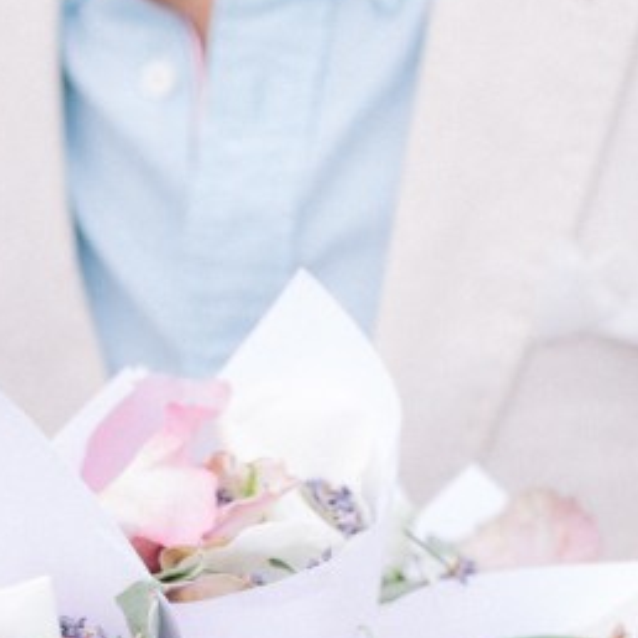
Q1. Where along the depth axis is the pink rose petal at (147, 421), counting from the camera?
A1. 839 mm

